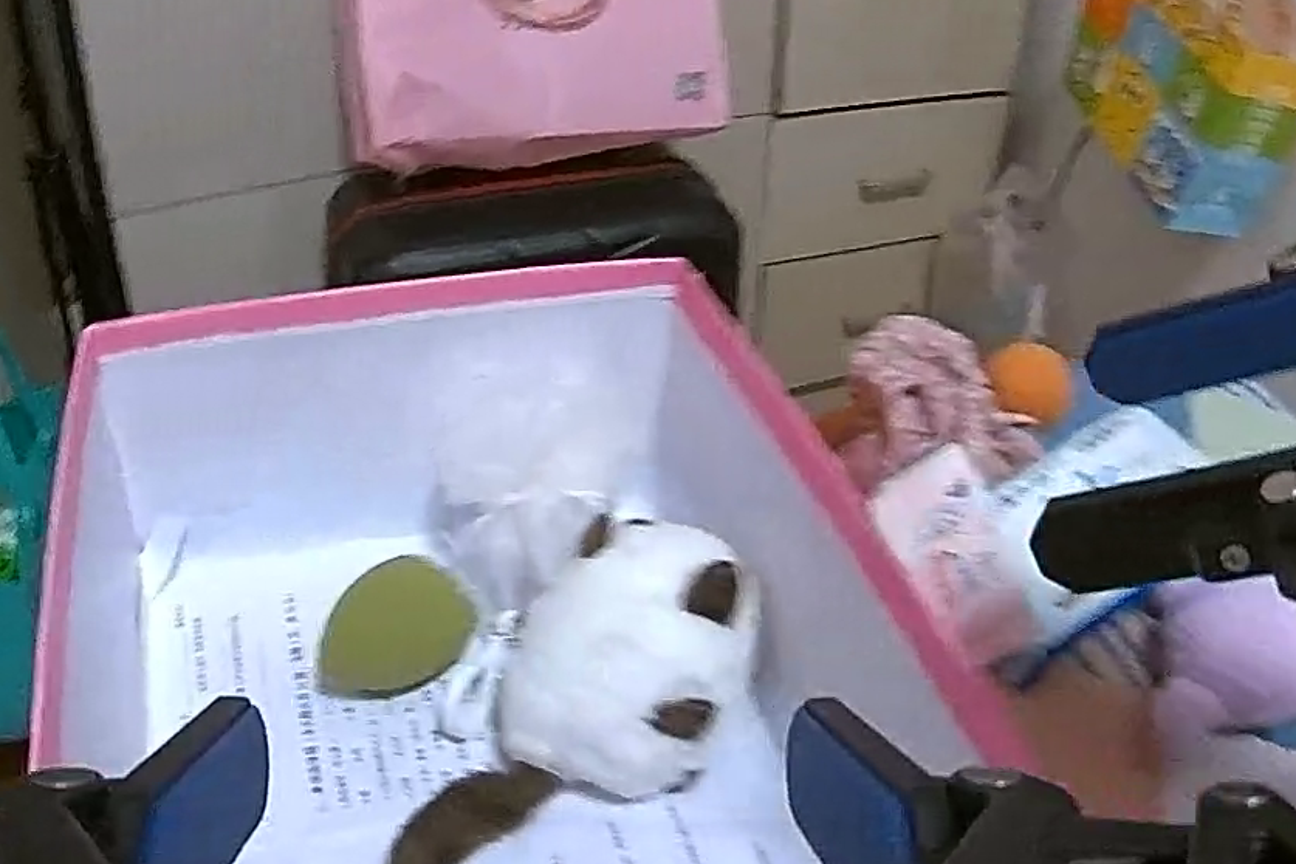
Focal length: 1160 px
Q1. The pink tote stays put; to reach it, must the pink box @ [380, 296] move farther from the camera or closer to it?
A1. farther

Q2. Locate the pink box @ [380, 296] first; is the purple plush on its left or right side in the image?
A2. right

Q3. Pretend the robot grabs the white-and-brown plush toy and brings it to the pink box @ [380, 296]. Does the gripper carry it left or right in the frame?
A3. left

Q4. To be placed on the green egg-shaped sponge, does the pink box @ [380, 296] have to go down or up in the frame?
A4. down

